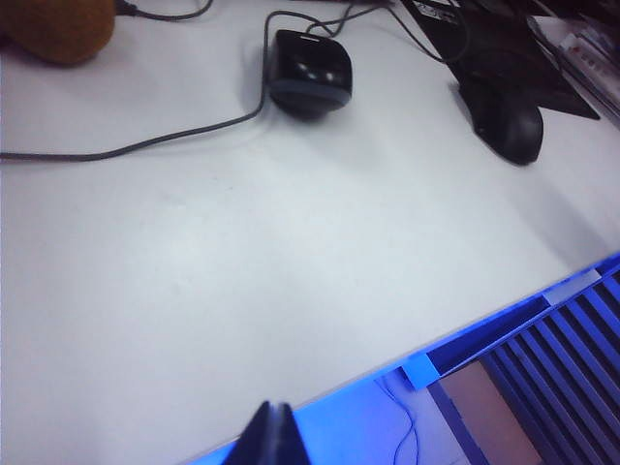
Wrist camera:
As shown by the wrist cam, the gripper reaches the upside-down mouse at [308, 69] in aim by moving up.
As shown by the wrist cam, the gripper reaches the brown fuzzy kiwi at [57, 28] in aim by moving up.
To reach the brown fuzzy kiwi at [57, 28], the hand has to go left.
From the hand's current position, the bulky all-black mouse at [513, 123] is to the right.
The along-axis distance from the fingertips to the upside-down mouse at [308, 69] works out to 8.7 inches.
